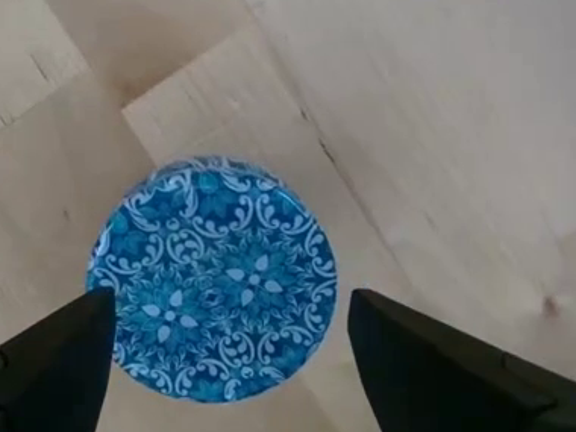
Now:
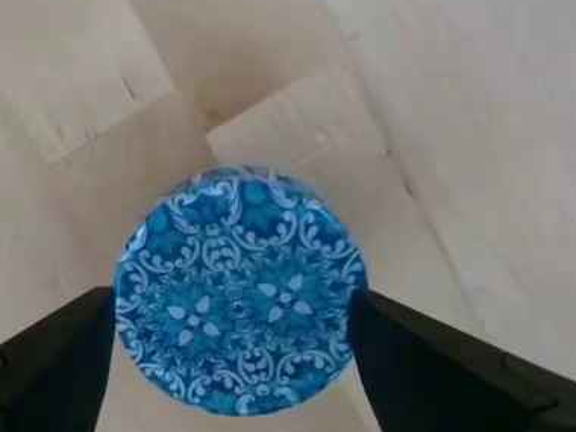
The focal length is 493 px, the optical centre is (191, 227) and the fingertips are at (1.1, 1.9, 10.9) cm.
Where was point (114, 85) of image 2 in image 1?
[25, 69]
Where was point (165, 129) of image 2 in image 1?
[80, 108]
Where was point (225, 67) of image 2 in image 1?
[134, 41]
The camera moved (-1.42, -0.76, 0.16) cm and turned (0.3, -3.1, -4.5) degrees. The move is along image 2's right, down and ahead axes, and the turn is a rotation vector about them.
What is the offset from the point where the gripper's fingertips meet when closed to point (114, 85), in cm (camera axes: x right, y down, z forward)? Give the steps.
Same point in image 1: (25, 69)
Lens distortion: small
With the camera's turn undone = (25, 69) rotated by (-0.3, 3.1, 4.5) degrees = (67, 63)
Shift in x = 67 - 114 = -47 px
Pixels from centre = 67 - 191 = -124 px
Depth = (focal length × move right - pixels from centre × move ahead) / shift = (493 × (-1.42) - (-124) × 0.16) / (-47) = (-700.06 - (-19.84)) / (-47) = -680.22 / (-47) = 14.5 cm
Right of the camera = (x - centre x) × depth / focal length = (114 - 191) × 14.5 / 493 = -2.3 cm
Down from the camera = (y - centre y) × depth / focal length = (85 - 227) × 14.5 / 493 = -4.2 cm
Offset = (right, down, depth) - fingertips = (-2.3, -4.2, 14.5) - (1.1, 1.9, 10.9) = (-3.4, -6.1, 3.6) cm
Would the fingertips close on that exact spot? no
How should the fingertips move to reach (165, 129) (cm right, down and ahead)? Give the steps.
Same point in image 1: (80, 108)
Lens distortion: small
With the camera's turn undone = (80, 108) rotated by (-0.3, 3.1, 4.5) degrees = (117, 105)
Shift in x = 117 - 165 = -48 px
Pixels from centre = 117 - 191 = -74 px
Depth = (focal length × move right - pixels from centre × move ahead) / shift = (493 × (-1.42) - (-74) × 0.16) / (-48) = (-700.06 - (-11.84)) / (-48) = -688.22 / (-48) = 14.3 cm
Right of the camera = (x - centre x) × depth / focal length = (165 - 191) × 14.3 / 493 = -0.8 cm
Down from the camera = (y - centre y) × depth / focal length = (129 - 227) × 14.3 / 493 = -2.8 cm
Offset = (right, down, depth) - fingertips = (-0.8, -2.8, 14.3) - (1.1, 1.9, 10.9) = (-1.9, -4.7, 3.4) cm
Would the fingertips close on that exact spot? no
